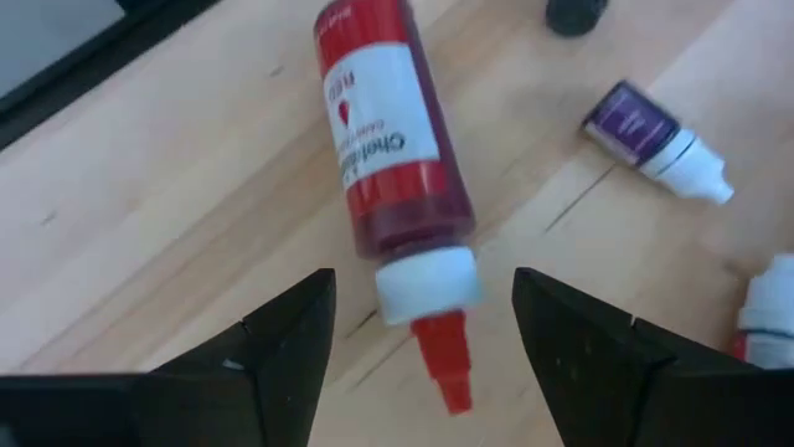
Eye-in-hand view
how far the purple bottle @ [651, 129] from gripper fingers
Roughly is fine. Reply in plain English. Answer: The purple bottle @ [651, 129] is 8 centimeters away.
Can you tell me the distance from the gripper's fingers to the red food coloring bottle @ [391, 175]? Roughly is fine. Reply in plain English. Answer: 3 centimeters from the fingertips.
